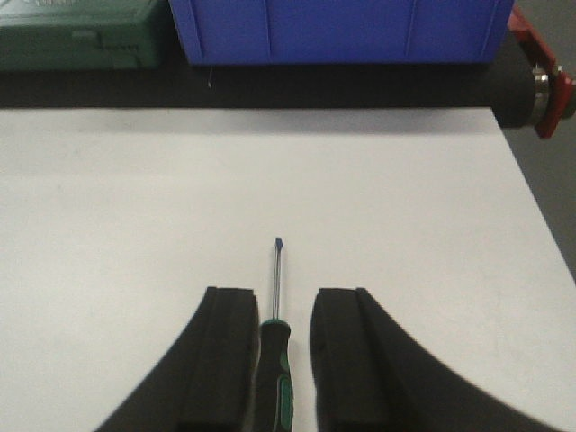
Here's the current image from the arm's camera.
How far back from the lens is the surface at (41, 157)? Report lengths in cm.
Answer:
roughly 58.9 centimetres
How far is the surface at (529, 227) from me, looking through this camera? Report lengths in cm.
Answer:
roughly 45.7 centimetres
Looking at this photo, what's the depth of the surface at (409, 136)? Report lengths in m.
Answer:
roughly 0.575 metres
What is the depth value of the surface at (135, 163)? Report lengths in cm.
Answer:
roughly 56.9 centimetres
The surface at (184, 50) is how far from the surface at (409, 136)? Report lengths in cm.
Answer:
roughly 34.5 centimetres
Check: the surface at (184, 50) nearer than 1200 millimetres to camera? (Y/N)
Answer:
Y
